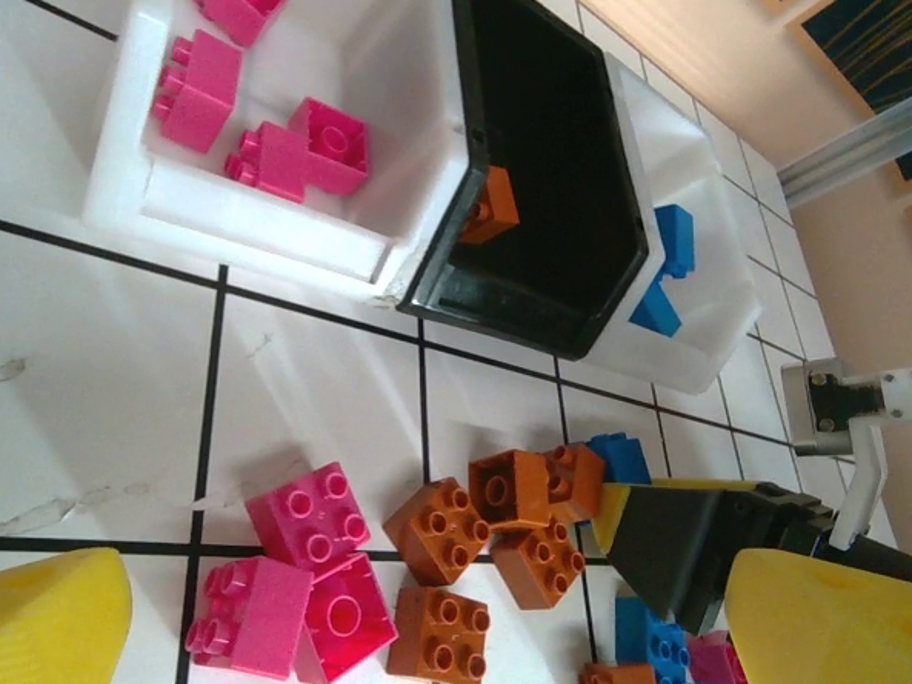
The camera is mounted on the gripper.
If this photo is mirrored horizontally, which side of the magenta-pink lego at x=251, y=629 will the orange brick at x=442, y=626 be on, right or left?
left
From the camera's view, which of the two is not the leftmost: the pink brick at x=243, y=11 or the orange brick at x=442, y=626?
the orange brick
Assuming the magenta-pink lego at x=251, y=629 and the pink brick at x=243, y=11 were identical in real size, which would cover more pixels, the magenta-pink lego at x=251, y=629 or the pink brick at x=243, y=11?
the magenta-pink lego
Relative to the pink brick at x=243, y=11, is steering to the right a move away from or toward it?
away from
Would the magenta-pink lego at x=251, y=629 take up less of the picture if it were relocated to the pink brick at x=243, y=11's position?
yes
